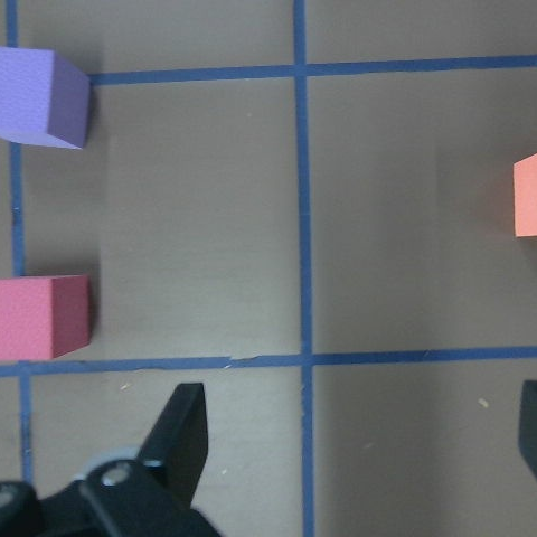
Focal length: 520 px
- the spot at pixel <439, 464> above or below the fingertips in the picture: Below
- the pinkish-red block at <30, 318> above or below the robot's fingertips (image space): Above
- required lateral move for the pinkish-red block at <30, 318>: Left
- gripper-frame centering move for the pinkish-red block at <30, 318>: 232 millimeters left / 44 millimeters down
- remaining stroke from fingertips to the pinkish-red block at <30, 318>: 214 millimeters
